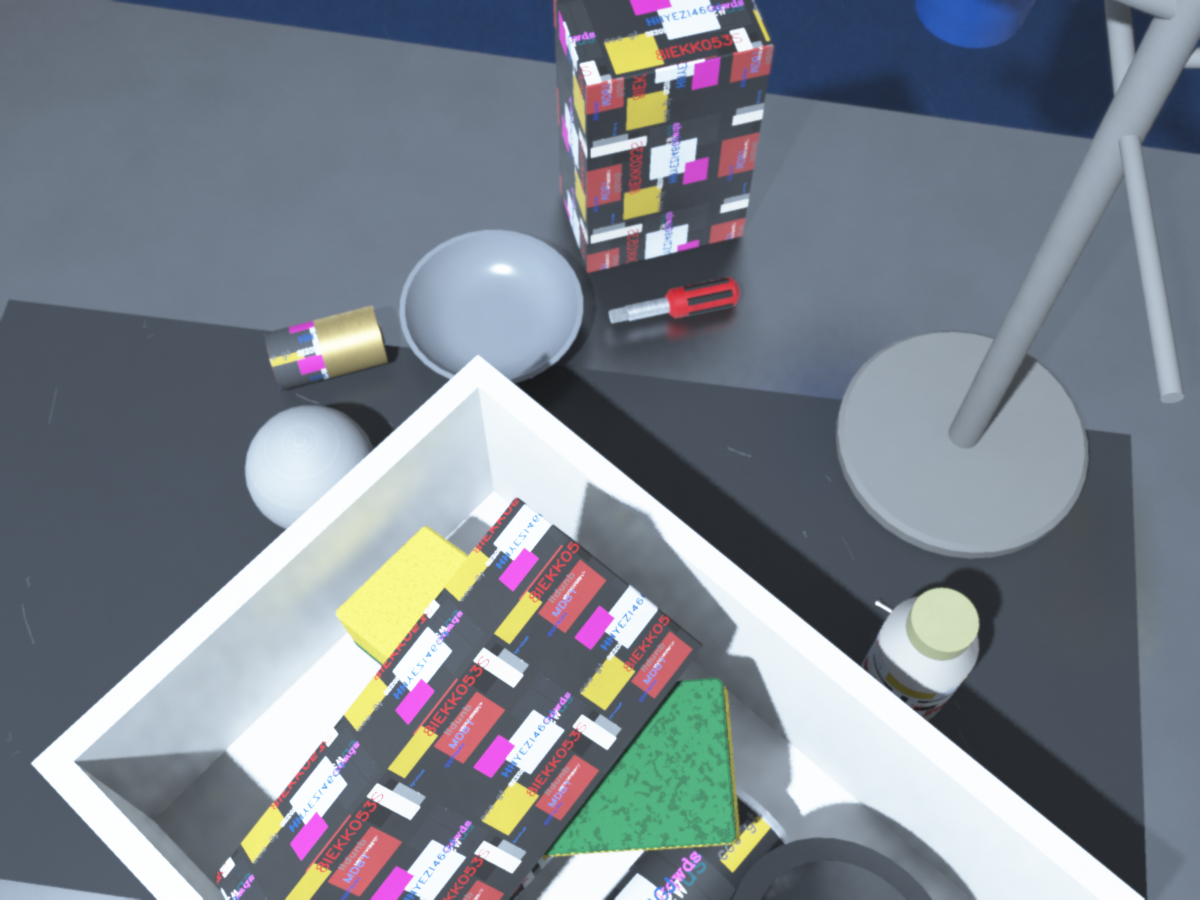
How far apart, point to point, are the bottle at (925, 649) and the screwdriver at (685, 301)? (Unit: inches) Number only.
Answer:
10.3
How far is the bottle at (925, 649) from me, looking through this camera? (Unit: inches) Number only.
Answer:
24.7
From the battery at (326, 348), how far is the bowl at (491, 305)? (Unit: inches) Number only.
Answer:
4.0
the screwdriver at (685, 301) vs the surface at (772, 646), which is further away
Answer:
screwdriver at (685, 301)
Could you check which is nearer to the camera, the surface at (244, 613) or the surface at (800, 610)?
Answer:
surface at (244, 613)
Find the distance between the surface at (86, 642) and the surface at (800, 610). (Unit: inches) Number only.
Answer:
14.5
